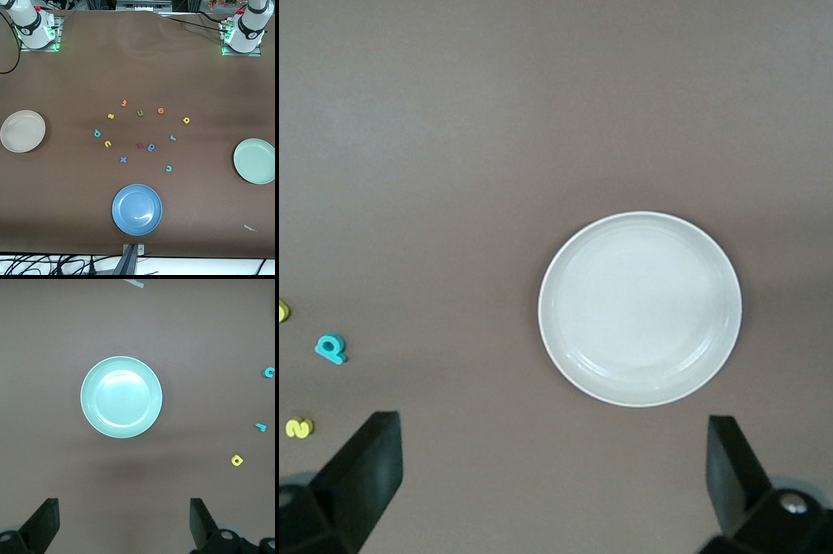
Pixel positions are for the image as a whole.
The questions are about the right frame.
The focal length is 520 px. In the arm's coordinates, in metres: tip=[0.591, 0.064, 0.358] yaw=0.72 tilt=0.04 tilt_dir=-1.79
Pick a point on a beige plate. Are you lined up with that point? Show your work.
Beige plate: pixel (639, 308)
Where the gripper would land: (589, 248)
Error right in the picture ≈ 0.051 m
Error up in the picture ≈ -0.063 m
Picture right, in the arm's axes = (cos(yaw), sin(yaw)) = (cos(0.72), sin(0.72)) = (0.752, 0.659)
Picture up, in the arm's axes = (-sin(yaw), cos(yaw)) = (-0.659, 0.752)
Move = error right × picture right + error up × picture up = 0.051 × (0.752, 0.659) + (-0.063) × (-0.659, 0.752) = (0.080, -0.014) m
New position = tip + move = (0.591, 0.064) + (0.080, -0.014) = (0.671, 0.050) m
Distance to move = √(0.080² + (-0.014)²) = 0.081 m
Lined up (within 0.02 m)? 0.081 ≥ 0.02, so no
